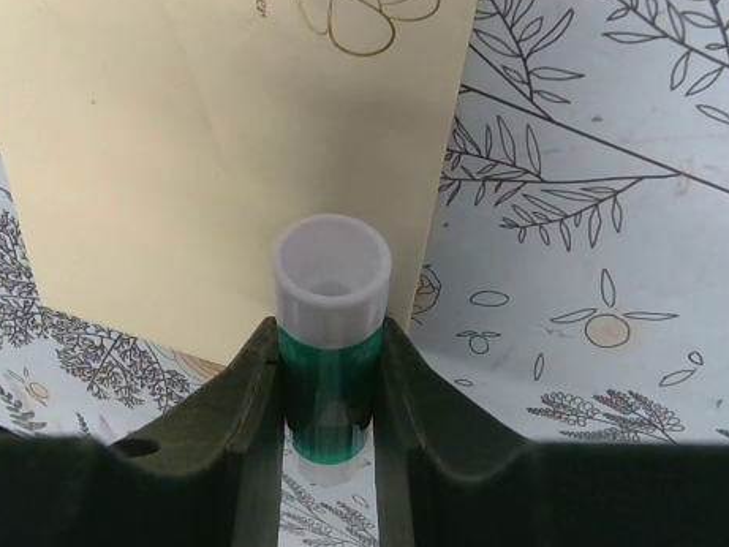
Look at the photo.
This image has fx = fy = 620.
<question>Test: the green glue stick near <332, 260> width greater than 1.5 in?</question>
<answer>Nope</answer>
